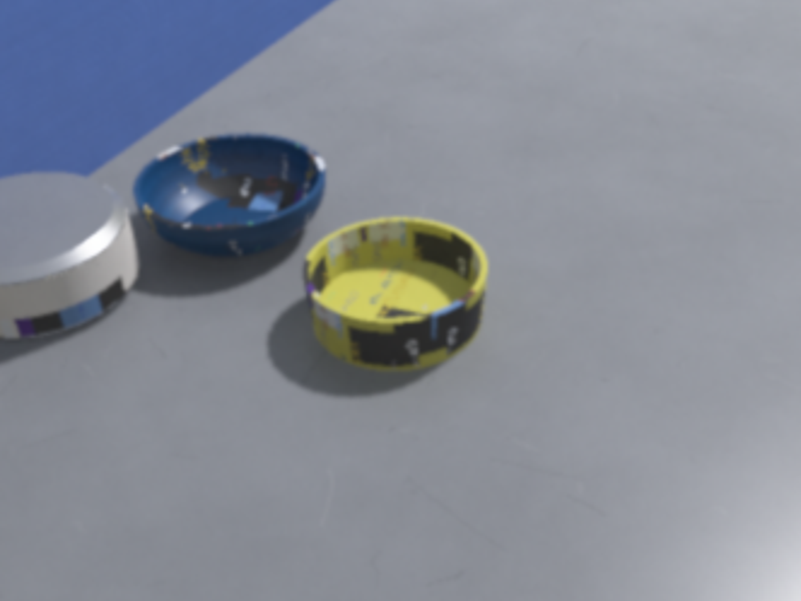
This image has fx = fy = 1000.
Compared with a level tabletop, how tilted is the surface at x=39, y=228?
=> 0°
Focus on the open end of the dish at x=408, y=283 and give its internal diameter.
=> 69 mm
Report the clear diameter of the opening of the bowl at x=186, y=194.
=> 81 mm
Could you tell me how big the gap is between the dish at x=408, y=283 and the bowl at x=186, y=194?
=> 25 mm
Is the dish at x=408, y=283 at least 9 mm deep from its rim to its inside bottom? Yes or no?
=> Yes
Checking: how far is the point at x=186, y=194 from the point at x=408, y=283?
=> 132 mm
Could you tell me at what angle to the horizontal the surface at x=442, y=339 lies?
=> 85°
